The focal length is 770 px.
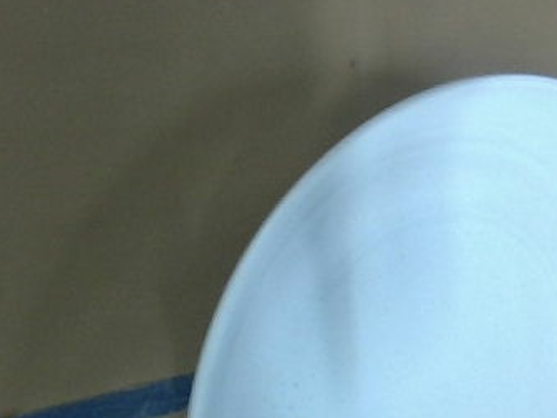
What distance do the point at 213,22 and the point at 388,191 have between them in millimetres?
66

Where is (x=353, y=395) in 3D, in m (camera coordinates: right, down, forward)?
(0.023, 0.056, 0.226)

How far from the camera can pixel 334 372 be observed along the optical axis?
22.1cm

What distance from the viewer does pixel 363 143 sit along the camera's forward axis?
200 mm

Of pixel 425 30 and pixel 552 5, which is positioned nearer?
pixel 425 30

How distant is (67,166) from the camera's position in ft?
0.60

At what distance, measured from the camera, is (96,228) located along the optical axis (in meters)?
0.19

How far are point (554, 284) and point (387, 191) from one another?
0.08 m

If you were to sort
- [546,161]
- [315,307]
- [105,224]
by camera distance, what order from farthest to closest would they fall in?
[546,161] > [315,307] > [105,224]

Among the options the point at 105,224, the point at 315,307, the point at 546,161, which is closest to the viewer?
the point at 105,224

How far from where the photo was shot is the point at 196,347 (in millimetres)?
205

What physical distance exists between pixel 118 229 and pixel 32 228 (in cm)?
2.1

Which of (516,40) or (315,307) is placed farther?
(516,40)

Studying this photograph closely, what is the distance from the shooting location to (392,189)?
8.52 inches

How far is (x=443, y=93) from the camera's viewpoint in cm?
20.7

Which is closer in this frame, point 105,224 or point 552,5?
point 105,224

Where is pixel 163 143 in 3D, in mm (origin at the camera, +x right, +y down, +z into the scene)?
(-29, -16, 195)

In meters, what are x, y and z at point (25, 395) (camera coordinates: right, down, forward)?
(-0.062, 0.046, 0.184)

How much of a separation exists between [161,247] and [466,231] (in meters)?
0.10

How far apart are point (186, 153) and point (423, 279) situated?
0.275 ft

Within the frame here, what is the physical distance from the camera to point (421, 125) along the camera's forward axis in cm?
21.1

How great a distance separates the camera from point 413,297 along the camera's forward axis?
232mm

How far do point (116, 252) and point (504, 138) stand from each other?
11.8 cm
